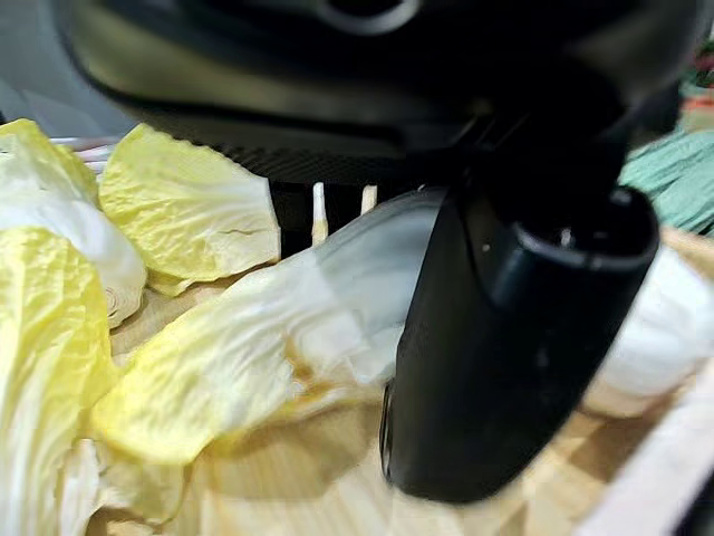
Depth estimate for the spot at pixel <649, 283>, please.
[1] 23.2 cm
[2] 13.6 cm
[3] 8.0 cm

[2]

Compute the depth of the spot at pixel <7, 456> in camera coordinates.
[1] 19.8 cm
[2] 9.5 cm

[2]

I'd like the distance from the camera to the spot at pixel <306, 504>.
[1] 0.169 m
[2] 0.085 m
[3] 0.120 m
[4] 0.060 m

[3]

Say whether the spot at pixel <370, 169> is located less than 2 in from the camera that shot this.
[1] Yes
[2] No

[2]

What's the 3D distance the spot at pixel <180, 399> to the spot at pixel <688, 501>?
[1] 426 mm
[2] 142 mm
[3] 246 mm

[2]

